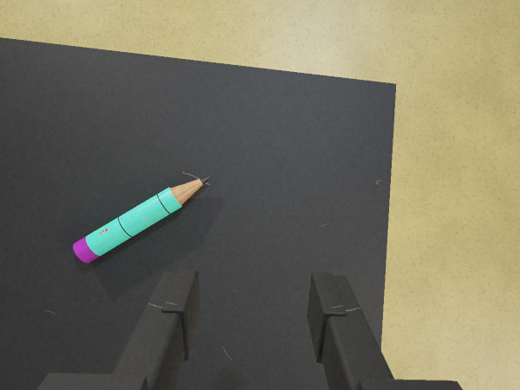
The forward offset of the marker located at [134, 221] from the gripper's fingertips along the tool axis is 10.3 cm.
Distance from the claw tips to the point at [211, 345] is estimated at 14.5 cm.
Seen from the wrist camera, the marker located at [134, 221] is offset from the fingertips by 9.2 cm to the left.
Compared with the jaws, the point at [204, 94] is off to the left.
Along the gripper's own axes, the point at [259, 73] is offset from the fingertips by 0.2 cm to the right, 9.3 cm up and 18.2 cm forward.
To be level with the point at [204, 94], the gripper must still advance 17.0 cm.
